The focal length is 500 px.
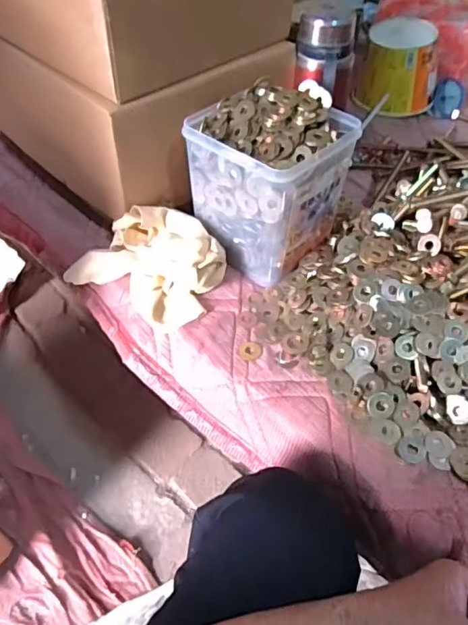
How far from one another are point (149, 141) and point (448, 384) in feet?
1.332

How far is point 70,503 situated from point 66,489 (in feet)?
0.098

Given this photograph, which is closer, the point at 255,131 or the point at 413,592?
the point at 413,592

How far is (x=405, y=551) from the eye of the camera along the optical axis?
431mm

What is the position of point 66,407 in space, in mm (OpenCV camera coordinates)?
(-336, 190, 1002)

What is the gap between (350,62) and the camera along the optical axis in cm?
63.6

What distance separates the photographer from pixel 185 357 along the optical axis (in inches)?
21.23

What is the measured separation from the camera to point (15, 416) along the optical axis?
38.53 inches

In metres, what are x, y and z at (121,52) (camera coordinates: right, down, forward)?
(-0.107, -0.245, 0.472)

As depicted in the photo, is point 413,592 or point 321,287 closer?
point 413,592

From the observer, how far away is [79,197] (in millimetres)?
652

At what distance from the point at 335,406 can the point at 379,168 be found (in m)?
0.418

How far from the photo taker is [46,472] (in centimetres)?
91.0

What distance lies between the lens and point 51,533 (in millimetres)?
828

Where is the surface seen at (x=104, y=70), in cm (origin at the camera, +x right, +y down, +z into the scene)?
(-12.6, -23.6, 48.8)

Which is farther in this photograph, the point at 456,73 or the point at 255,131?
the point at 456,73

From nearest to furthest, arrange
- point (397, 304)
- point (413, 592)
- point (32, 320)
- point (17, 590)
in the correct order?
1. point (413, 592)
2. point (397, 304)
3. point (17, 590)
4. point (32, 320)

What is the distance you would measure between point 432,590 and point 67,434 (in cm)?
79.0

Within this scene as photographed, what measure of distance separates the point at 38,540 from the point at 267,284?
1.925 ft

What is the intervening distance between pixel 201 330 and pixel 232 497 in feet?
0.635

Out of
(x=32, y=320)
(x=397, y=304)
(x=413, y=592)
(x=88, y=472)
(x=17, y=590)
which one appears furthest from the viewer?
(x=32, y=320)

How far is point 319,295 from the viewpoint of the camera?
1.824 feet

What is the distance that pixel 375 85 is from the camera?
81.8cm
